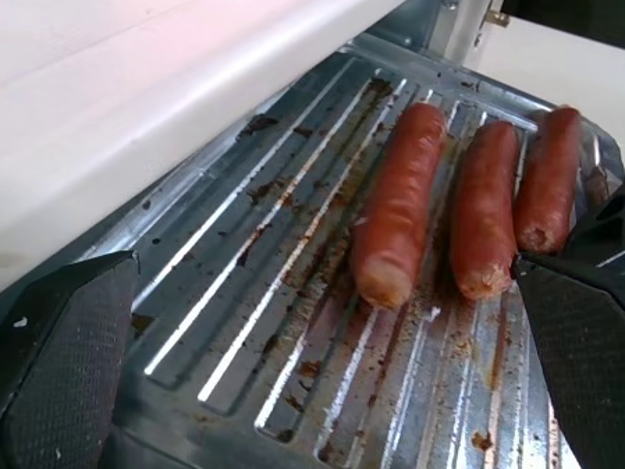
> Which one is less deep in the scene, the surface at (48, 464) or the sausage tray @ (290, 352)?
surface at (48, 464)
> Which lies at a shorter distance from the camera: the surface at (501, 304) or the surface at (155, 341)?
surface at (155, 341)
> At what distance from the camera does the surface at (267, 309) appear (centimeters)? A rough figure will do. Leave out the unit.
15
